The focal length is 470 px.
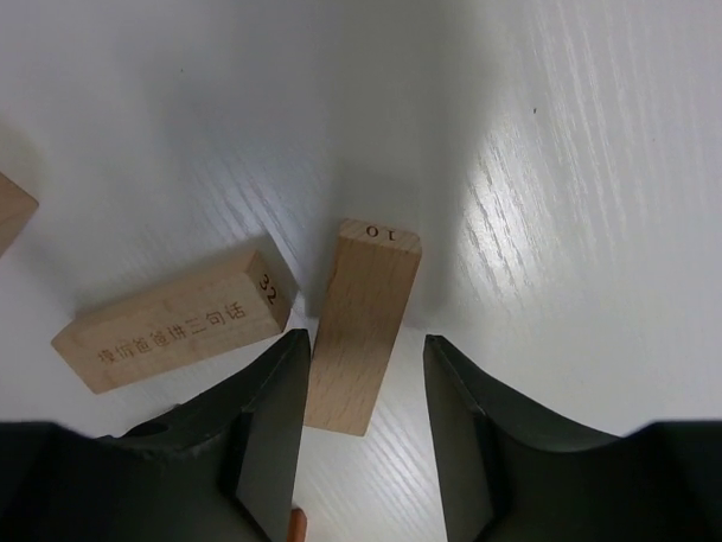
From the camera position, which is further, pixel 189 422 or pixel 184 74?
pixel 184 74

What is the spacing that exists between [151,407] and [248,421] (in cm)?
12.4

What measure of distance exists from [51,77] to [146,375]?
92 mm

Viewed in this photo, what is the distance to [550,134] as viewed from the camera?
0.13 metres

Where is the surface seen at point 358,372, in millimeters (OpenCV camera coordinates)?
(-1, 33, 148)

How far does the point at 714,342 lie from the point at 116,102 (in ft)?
0.66

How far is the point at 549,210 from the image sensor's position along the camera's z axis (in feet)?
0.45

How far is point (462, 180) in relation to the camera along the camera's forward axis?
133 millimetres

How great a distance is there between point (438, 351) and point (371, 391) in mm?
40

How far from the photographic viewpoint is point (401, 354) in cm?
16.3

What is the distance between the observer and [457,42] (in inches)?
4.60

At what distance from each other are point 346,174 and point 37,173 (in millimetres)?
91

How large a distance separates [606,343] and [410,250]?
0.267ft

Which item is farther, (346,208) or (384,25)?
(346,208)

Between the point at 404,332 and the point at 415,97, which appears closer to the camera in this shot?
the point at 415,97

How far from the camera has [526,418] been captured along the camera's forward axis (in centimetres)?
7.9

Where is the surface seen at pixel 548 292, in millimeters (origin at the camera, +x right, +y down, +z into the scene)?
(60, 7, 149)

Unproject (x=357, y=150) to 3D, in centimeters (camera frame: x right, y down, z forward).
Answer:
(-0.1, -3.4, 13.1)

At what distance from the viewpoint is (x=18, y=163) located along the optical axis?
137mm

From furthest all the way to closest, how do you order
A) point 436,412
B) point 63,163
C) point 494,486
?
point 63,163, point 436,412, point 494,486

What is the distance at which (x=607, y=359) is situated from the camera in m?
0.16

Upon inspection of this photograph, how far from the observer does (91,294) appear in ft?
0.52

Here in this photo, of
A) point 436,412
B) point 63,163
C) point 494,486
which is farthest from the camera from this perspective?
point 63,163
